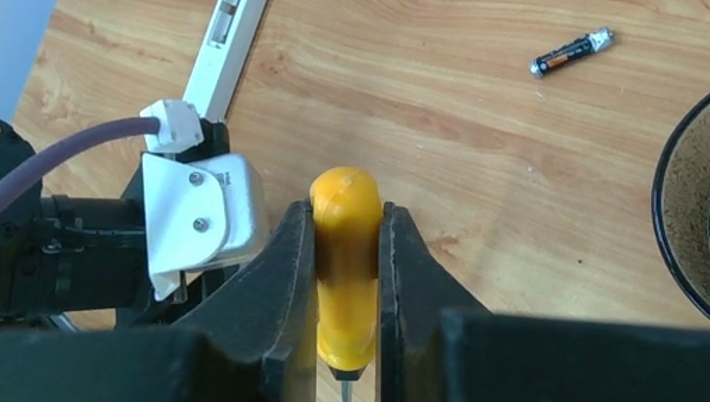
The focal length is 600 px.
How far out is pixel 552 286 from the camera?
29.8 cm

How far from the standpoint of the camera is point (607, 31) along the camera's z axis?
0.955 feet

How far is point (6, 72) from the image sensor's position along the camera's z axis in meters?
0.722

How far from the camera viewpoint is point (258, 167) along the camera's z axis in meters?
0.436

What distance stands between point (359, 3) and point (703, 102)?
10.78 inches

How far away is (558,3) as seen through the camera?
0.317m

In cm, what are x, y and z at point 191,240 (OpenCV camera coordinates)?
(-6.4, 1.5, 23.5)

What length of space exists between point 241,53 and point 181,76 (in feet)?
0.272

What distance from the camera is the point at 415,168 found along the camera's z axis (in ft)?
1.165

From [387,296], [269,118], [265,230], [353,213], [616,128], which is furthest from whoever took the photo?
[269,118]

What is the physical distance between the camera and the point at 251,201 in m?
0.238

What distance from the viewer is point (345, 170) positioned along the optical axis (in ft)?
0.424

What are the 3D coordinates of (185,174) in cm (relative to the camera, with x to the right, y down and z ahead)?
(-6.7, -1.1, 23.8)

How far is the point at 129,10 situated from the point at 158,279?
1.405ft

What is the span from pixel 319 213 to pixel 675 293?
205 mm

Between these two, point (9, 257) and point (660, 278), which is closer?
point (9, 257)

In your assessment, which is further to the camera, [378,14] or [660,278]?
[378,14]
